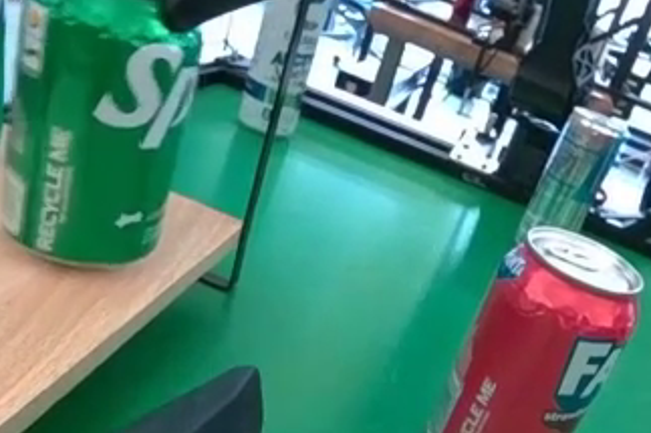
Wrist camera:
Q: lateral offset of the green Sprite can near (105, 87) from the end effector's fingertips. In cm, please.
left by 12.8 centimeters
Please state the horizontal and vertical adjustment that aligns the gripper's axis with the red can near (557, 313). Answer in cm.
right by 5.4 centimeters / down by 5.2 centimeters
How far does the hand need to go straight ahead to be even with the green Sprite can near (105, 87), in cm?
~16.9 centimeters
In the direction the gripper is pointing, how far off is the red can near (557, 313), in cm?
~16.1 centimeters
